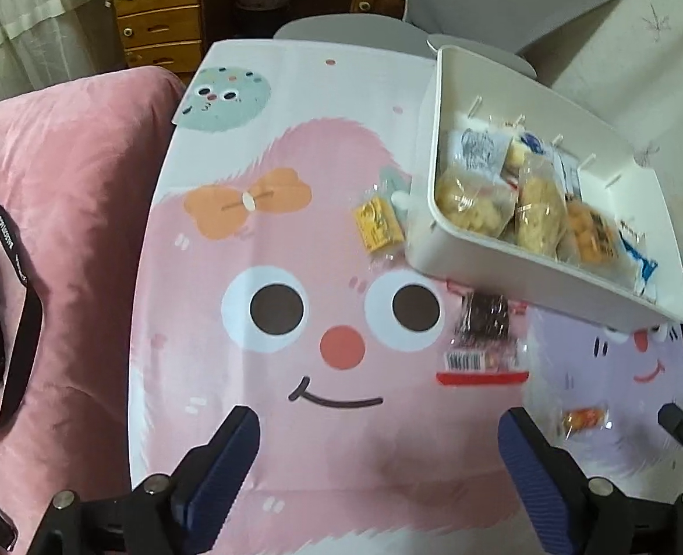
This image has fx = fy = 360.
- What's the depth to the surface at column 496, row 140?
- The camera is 312 mm from the surface at column 496, row 140.
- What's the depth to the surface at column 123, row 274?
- The camera is 484 mm from the surface at column 123, row 274.
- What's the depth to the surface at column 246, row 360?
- The camera is 256 mm from the surface at column 246, row 360.
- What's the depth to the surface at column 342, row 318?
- The camera is 278 mm from the surface at column 342, row 318.
